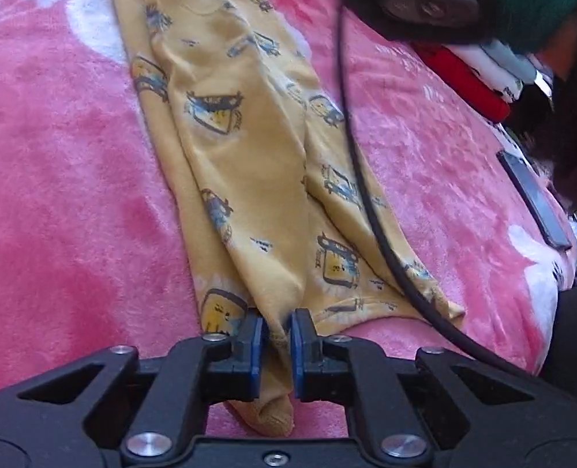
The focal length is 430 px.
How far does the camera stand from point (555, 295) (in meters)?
0.343

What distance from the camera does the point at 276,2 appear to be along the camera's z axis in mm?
378

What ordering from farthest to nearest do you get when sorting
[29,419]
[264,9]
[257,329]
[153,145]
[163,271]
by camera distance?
[264,9], [153,145], [163,271], [257,329], [29,419]

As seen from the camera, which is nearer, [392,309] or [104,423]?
[104,423]

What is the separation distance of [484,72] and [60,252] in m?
0.682

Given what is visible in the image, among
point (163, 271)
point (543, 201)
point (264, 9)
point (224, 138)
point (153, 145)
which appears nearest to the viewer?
point (163, 271)

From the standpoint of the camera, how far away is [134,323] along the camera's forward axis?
0.431ft

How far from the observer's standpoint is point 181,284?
152mm

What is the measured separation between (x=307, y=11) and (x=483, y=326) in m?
0.353

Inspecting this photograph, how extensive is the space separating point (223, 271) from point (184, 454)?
10.8 cm

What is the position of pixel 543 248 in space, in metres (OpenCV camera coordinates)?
(0.290, 0.019, 0.428)

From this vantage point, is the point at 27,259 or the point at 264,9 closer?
the point at 27,259

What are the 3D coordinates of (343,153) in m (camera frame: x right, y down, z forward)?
(0.035, -0.051, 0.269)

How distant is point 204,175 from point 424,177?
22.0 cm

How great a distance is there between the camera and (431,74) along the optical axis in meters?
0.588

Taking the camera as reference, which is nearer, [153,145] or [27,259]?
[27,259]

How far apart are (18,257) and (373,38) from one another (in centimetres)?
50.0

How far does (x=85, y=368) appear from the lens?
8.2 centimetres

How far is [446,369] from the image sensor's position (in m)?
0.086

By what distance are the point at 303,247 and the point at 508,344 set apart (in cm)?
18.1

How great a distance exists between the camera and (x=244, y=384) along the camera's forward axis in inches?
3.91

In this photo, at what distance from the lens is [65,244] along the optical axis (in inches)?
5.13

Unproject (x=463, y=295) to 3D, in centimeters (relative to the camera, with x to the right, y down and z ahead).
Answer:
(11.9, 4.2, 27.5)
